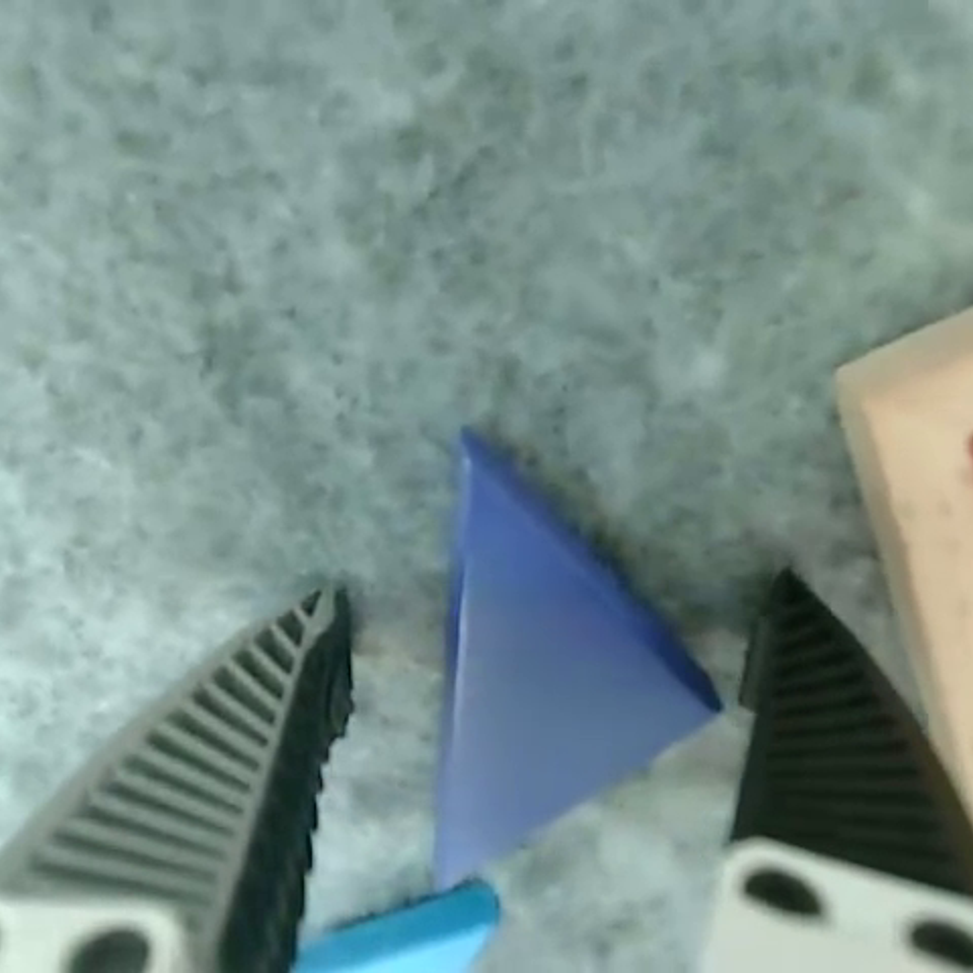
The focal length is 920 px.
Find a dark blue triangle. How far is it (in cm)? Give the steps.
Pixel: (574, 684)
Edge pixels: (446, 659), (707, 676)
Size in the image = √((707 − 446)² + (676 − 659)²) = 262 px
True size ≈ 3.2 cm
Distance from the camera = focal length × true size ÷ size in the image = 920 × 3.2 ÷ 262 = 11.2 cm
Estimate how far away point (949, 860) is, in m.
0.076
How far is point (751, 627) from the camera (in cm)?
11.9
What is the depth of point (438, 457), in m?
0.105
